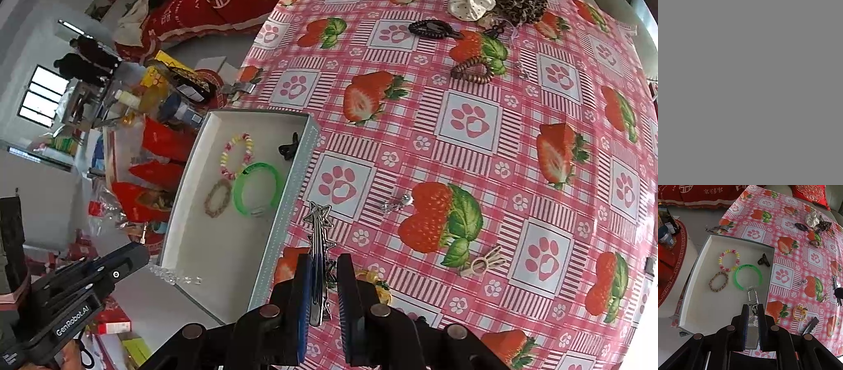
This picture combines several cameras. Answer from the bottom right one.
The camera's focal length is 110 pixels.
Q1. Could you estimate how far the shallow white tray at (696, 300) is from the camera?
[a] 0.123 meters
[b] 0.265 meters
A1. [b] 0.265 meters

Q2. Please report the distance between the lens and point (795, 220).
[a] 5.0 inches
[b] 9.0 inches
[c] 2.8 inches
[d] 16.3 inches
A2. [d] 16.3 inches

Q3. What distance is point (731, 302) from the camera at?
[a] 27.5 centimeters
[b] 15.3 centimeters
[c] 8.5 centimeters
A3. [a] 27.5 centimeters

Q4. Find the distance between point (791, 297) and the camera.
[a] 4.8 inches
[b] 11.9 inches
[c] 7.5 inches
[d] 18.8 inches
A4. [b] 11.9 inches

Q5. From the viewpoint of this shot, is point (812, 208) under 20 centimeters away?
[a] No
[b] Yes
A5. [a] No

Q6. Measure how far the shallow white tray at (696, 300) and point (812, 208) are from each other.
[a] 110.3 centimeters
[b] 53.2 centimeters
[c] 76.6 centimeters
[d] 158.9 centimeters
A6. [c] 76.6 centimeters

